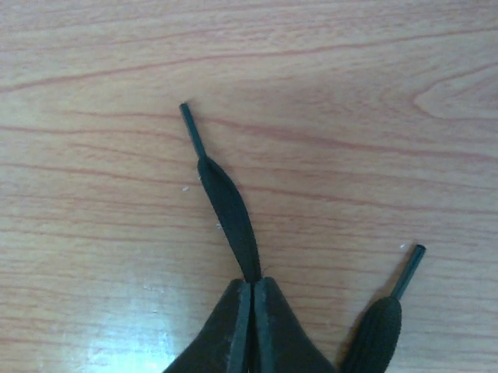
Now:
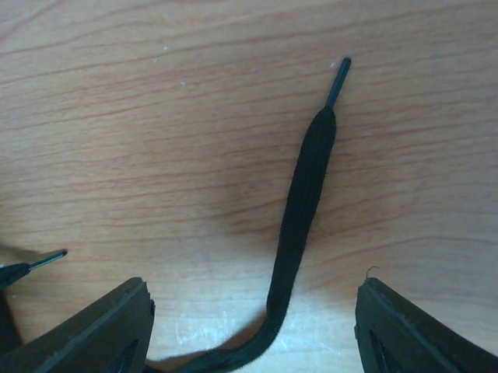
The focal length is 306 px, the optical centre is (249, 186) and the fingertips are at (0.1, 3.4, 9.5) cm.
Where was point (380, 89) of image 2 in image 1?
[449, 285]
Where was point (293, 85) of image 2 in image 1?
[355, 259]
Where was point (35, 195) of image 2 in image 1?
out of view
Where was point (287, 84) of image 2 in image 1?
[348, 256]
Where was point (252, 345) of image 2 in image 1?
out of view
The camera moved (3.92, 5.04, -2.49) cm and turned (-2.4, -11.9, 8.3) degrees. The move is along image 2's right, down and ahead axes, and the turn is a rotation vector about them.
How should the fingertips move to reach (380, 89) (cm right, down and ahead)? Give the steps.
Match in image 1: (449, 285)
Lens distortion: small
Without the rotation = (449, 285) rotated by (2.4, 11.9, -8.3) degrees = (567, 248)
Disparity in x = 567 − 380 = 187 px
Pixels from centre = 567 − 249 = 318 px
Depth = (focal length × move right − pixels from centre × move ahead) ÷ disparity = (306 × 3.92 − 318 × (-2.49)) ÷ 187 = (1199.52 − (-791.82)) ÷ 187 = 1991.34 ÷ 187 = 10.6 cm
Right of the camera = (x − centre x) × depth ÷ focal length = (380 − 249) × 10.6 ÷ 306 = 4.5 cm
Down from the camera = (y − centre y) × depth ÷ focal length = (89 − 186) × 10.6 ÷ 306 = -3.4 cm
From the fingertips = (right, down, depth) − fingertips = (4.5, -3.4, 10.6) − (0.1, 3.4, 9.5) = (4.4, -6.8, 1.1) cm
Between the fingers? no
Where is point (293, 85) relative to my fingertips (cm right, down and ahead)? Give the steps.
Match in image 1: (355, 259)
Lens distortion: small
Without the rotation = (355, 259) rotated by (2.4, 11.9, -8.3) degrees = (441, 230)
Disparity in x = 441 − 293 = 148 px
Pixels from centre = 441 − 249 = 192 px
Depth = (focal length × move right − pixels from centre × move ahead) ÷ disparity = (306 × 3.92 − 192 × (-2.49)) ÷ 148 = (1199.52 − (-478.08)) ÷ 148 = 1677.6 ÷ 148 = 11.3 cm
Right of the camera = (x − centre x) × depth ÷ focal length = (293 − 249) × 11.3 ÷ 306 = 1.6 cm
Down from the camera = (y − centre y) × depth ÷ focal length = (85 − 186) × 11.3 ÷ 306 = -3.7 cm
From the fingertips = (right, down, depth) − fingertips = (1.6, -3.7, 11.3) − (0.1, 3.4, 9.5) = (1.5, -7.1, 1.8) cm
Between the fingers? no
